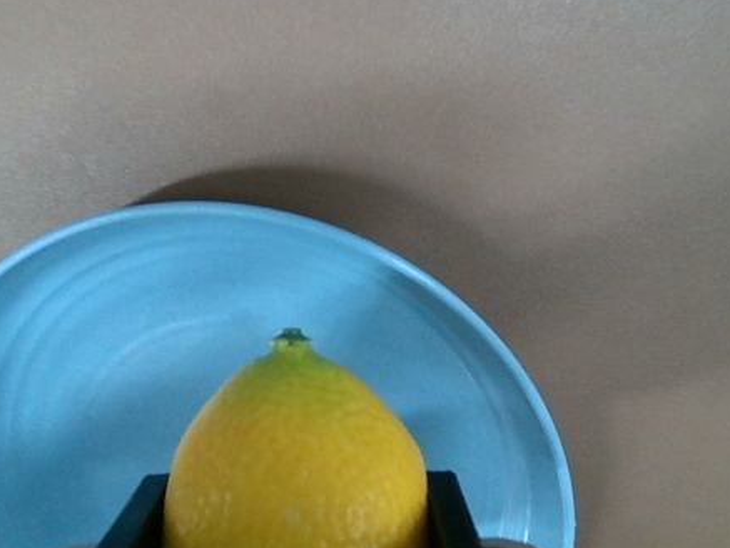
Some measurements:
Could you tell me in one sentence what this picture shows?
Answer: A yellow lemon with a greenish stem end is between two dark gripper fingers, over a round blue plate on a brownish-grey surface.
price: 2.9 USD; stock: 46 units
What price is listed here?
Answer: 2.9 USD
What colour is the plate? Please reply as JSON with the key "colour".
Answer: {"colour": "blue"}
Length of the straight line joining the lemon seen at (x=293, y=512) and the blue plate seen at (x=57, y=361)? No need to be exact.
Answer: 12 cm
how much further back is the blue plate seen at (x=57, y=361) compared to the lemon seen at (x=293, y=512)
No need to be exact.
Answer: 8 cm
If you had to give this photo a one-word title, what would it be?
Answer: Lemon
